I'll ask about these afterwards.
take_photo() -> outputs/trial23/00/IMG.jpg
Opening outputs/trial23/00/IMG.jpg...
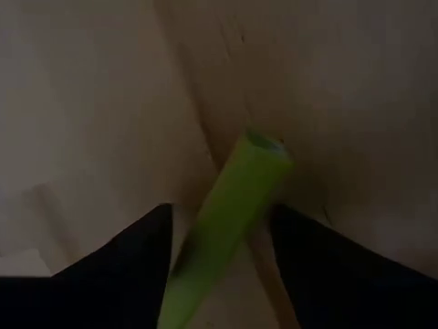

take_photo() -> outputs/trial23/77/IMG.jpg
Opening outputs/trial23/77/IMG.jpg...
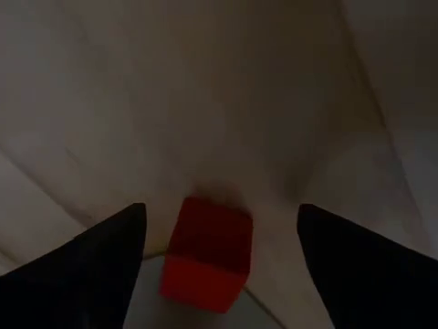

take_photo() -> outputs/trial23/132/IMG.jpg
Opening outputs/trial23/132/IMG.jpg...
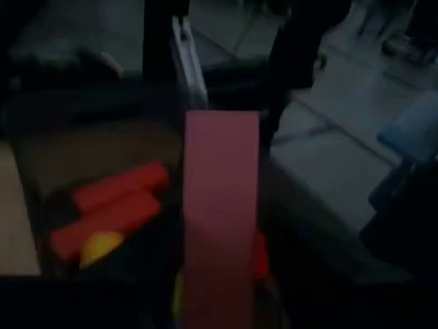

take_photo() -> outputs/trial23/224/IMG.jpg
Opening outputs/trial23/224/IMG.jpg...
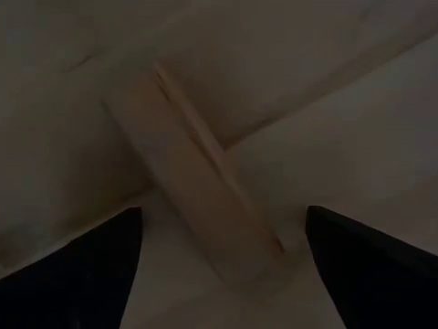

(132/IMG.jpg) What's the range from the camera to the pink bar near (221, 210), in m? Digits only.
0.090

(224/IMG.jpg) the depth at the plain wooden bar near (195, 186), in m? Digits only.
0.108

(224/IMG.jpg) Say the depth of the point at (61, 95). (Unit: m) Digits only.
0.101

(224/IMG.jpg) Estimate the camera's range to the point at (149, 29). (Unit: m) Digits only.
0.100

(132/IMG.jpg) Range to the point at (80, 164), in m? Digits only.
0.210

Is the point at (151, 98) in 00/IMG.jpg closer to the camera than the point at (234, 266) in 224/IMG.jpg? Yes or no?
Yes

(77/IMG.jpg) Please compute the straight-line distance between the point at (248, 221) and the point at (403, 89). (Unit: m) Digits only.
0.070

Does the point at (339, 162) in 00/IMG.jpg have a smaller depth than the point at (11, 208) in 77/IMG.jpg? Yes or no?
Yes

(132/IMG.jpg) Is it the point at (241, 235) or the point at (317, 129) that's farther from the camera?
point at (317, 129)

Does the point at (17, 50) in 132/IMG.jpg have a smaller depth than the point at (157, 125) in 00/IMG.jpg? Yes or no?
No

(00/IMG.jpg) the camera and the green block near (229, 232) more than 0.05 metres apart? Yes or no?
Yes

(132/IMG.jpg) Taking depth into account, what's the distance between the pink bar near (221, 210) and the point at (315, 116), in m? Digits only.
2.504

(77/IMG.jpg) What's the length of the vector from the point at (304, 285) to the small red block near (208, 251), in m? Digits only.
0.071

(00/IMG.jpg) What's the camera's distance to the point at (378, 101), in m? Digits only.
0.088

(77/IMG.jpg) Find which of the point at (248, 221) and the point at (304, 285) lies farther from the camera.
point at (304, 285)

